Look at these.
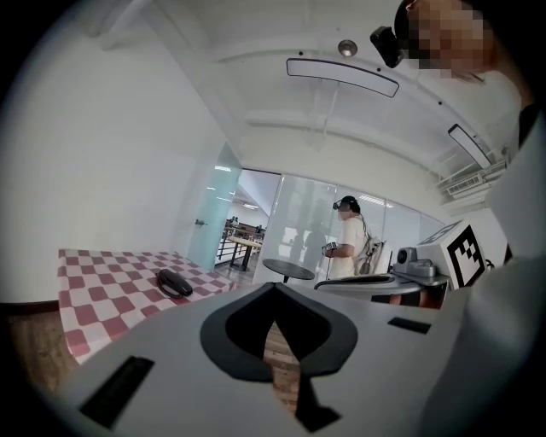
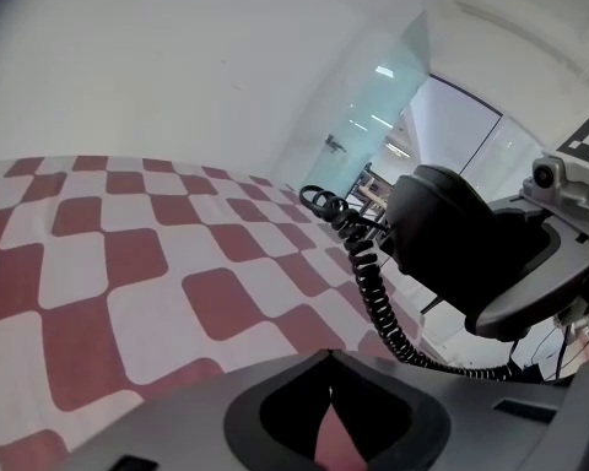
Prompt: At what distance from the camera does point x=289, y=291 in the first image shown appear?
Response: 0.3 ft.

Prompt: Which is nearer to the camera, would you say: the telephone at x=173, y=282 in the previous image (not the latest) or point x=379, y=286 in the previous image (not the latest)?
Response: Point x=379, y=286 in the previous image (not the latest) is in front.

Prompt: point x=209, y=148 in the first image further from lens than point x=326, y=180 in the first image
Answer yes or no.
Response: No

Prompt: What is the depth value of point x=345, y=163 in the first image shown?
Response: I'd say 7.6 ft.

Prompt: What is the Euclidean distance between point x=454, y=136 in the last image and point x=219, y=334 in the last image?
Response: I'd say 9.9 ft.

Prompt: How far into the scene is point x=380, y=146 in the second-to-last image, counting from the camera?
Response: About 6.8 ft from the camera.

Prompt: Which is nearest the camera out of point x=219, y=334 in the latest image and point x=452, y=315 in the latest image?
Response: Point x=219, y=334 in the latest image sits closer.

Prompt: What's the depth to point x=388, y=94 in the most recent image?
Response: The depth is 4.3 ft.

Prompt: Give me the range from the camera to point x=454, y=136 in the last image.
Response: 5.8 ft, roughly.

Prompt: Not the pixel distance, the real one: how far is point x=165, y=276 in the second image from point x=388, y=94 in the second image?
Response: Around 6.4 ft, point to point.

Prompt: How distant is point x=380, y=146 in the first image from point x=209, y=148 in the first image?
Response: The distance is about 11.0 ft.

